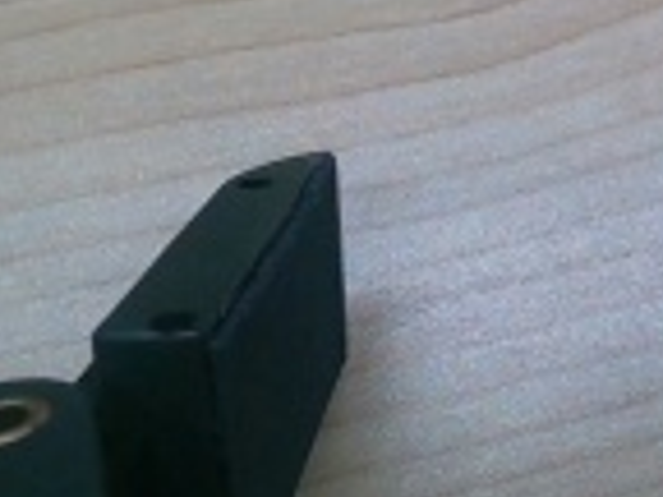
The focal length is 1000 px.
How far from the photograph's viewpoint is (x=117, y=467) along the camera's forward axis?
0.074 meters

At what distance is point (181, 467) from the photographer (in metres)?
0.073

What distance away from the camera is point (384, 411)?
0.356ft

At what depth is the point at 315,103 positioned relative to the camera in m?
0.127

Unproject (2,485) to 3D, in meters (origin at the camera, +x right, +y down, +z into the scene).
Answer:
(-0.019, 0.014, 0.066)

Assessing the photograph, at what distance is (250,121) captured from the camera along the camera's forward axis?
12.7 cm

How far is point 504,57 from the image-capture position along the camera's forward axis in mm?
125

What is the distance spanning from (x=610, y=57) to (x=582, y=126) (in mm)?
11

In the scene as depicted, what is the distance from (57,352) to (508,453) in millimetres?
51

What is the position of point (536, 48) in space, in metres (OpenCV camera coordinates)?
(0.026, -0.026, 0.125)

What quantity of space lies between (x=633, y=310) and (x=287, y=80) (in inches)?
2.06

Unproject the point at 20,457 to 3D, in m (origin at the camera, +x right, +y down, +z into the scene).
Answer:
(-0.019, 0.013, 0.068)

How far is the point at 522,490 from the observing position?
0.103 metres

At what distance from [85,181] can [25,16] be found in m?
0.028

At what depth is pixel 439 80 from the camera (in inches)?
4.94

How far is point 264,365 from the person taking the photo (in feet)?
0.258
